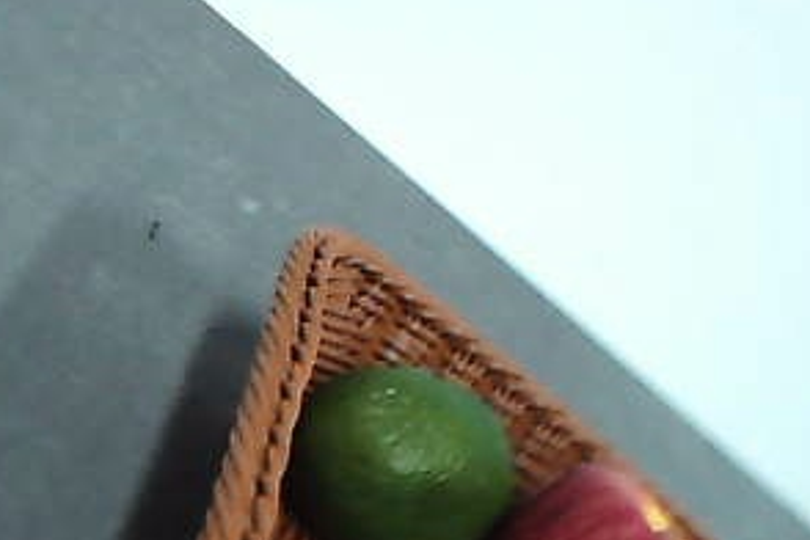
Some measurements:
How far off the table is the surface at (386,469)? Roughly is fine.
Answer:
Approx. 5cm
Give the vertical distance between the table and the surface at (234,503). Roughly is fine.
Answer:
Approx. 7cm
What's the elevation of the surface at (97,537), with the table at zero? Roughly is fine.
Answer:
Approx. 0cm
